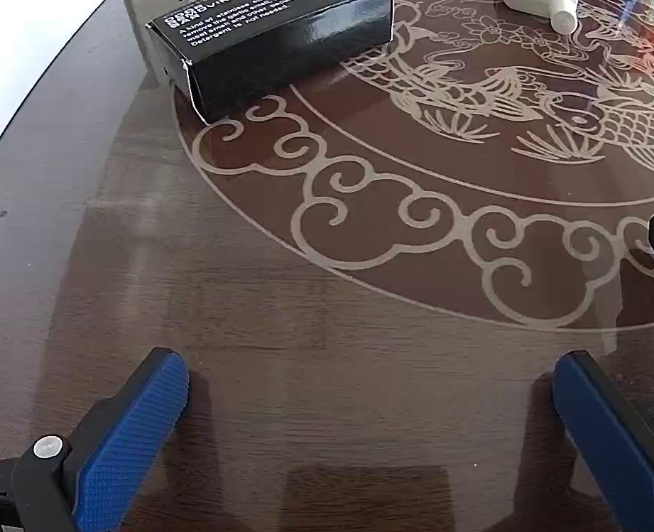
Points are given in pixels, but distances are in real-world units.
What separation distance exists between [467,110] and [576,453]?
139 millimetres

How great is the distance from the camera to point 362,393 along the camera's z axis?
115mm

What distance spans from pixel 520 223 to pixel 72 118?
21.8 cm

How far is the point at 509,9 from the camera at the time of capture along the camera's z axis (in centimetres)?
22.1

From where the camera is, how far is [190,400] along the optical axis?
117mm

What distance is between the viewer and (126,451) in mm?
81

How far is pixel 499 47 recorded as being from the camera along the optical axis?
19.7cm

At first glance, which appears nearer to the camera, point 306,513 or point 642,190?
point 306,513

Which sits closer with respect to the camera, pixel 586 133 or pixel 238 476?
pixel 238 476

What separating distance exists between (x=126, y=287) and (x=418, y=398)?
0.329 feet

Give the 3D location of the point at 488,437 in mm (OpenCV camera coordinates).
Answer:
(42, 47, 105)

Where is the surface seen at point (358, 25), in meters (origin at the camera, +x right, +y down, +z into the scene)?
(0.013, -0.110, 0.179)

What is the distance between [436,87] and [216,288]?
12.8cm

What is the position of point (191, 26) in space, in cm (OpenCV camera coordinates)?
(-6.0, -10.0, 16.1)

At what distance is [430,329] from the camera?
0.12 metres

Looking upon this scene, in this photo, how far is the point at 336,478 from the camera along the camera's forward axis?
0.341 feet

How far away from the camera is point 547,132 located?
16.1cm

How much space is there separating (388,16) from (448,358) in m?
0.16

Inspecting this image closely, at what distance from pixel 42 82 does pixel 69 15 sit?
66mm

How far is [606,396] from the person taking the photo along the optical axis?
0.08m

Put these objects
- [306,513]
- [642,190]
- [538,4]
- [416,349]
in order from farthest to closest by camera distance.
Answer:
[538,4], [642,190], [416,349], [306,513]

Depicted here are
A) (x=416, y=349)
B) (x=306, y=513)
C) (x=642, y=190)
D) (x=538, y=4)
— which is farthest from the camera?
(x=538, y=4)
